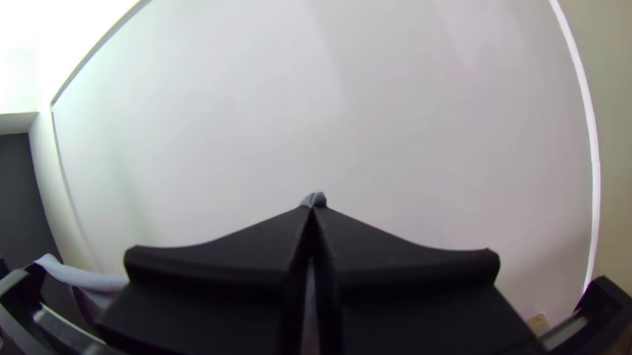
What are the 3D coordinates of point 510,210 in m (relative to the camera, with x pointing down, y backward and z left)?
(0.098, -0.522, -0.470)

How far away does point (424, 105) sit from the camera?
51.8cm

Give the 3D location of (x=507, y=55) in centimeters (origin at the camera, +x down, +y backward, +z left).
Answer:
(-26.1, -44.9, -44.4)

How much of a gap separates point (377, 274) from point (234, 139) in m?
0.625

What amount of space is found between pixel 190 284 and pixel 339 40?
1.900 feet

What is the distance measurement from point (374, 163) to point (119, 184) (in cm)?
82.7

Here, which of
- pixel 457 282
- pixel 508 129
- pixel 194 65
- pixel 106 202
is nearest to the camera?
pixel 457 282

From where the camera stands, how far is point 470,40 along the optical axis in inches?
18.23

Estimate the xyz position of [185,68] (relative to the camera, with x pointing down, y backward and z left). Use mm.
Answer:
(-279, -606, 350)

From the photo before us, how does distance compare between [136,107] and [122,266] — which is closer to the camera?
[136,107]

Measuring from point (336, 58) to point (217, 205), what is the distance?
1.544 ft

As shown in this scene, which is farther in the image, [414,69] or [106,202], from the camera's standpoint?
[106,202]

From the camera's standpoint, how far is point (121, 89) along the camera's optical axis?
0.667m

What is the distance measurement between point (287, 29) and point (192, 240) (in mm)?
635

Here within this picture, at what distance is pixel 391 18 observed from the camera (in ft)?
1.600

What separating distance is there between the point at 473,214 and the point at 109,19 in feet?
4.161

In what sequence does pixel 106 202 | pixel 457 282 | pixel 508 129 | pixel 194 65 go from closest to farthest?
pixel 457 282 < pixel 508 129 < pixel 194 65 < pixel 106 202

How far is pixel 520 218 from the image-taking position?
0.520 meters

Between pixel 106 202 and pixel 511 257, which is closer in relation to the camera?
pixel 511 257

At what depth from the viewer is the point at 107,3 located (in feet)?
1.942

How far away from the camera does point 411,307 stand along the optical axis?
1.57 inches

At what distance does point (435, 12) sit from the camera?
0.464 meters

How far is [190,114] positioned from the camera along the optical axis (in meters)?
0.631
